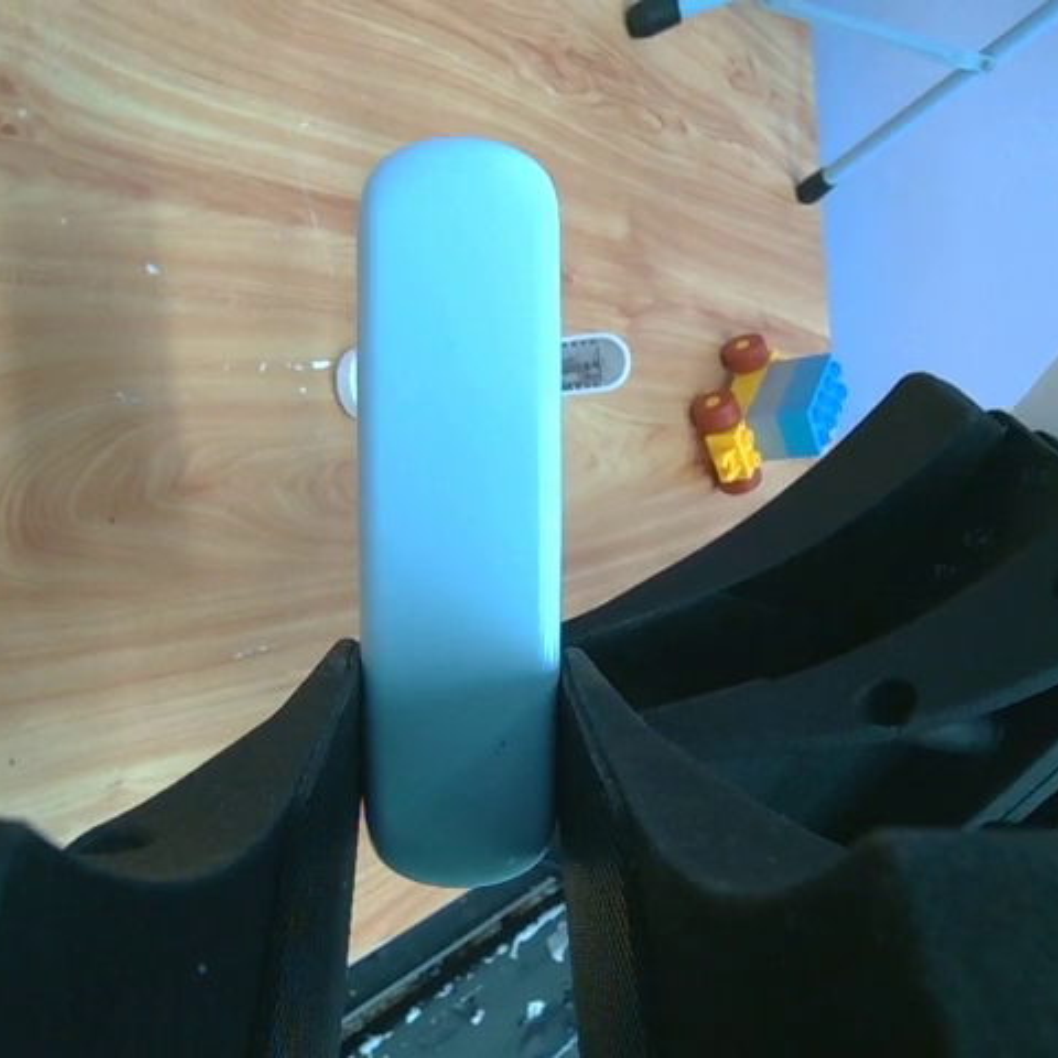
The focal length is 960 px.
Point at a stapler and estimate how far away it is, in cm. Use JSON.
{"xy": [459, 422], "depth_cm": 12.5}
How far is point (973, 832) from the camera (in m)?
0.034
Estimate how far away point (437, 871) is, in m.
0.127
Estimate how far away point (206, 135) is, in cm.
29.5
